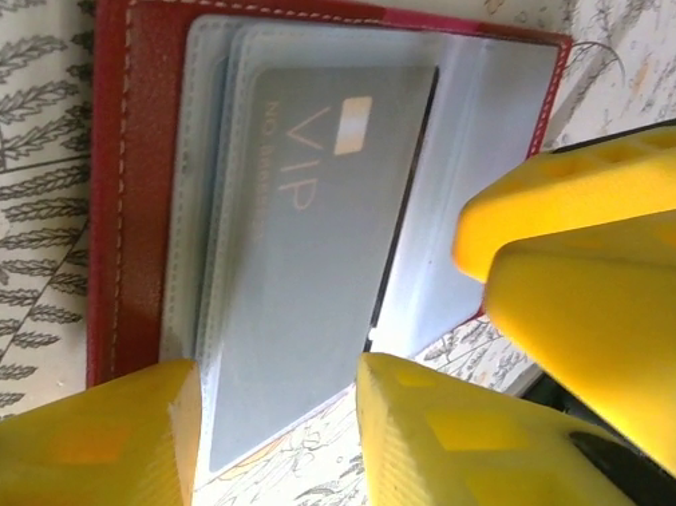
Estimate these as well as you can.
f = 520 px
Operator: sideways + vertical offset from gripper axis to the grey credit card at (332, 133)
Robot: 1 cm to the right / 4 cm up
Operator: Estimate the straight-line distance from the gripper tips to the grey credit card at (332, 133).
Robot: 5 cm
